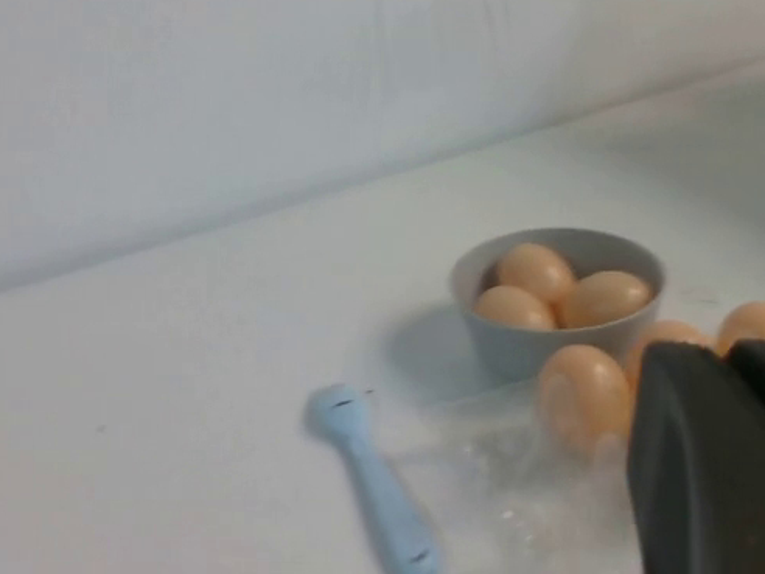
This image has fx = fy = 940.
the egg seen at 610,294 distance from viewpoint = 0.528 m
the bowl seen at 513,352 distance from lens = 0.525 m
